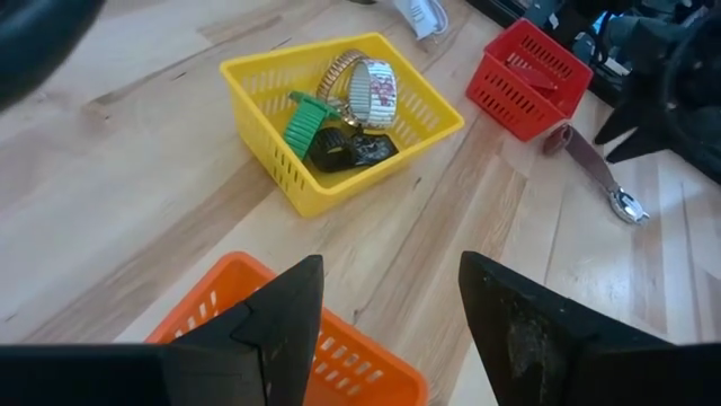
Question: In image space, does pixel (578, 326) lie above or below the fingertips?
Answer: Pixel (578, 326) appears below the fingertips in the camera image.

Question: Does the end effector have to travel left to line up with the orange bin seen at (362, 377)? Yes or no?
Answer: yes

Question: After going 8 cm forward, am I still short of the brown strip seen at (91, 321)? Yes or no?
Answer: no

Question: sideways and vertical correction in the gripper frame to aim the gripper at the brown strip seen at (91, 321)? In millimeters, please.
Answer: Move 146 mm to the left and 61 mm down.

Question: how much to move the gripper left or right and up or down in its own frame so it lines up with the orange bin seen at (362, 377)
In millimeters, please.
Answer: To line the gripper up with the orange bin seen at (362, 377) in its own frame, it should move 11 mm to the left and 85 mm down.

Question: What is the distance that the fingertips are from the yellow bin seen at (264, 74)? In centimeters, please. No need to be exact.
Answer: Something like 20 cm.

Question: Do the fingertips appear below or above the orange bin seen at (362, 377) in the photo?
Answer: In the photo, the fingertips are above the orange bin seen at (362, 377).

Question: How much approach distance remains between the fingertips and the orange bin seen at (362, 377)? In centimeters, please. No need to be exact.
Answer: Close to 4 cm.

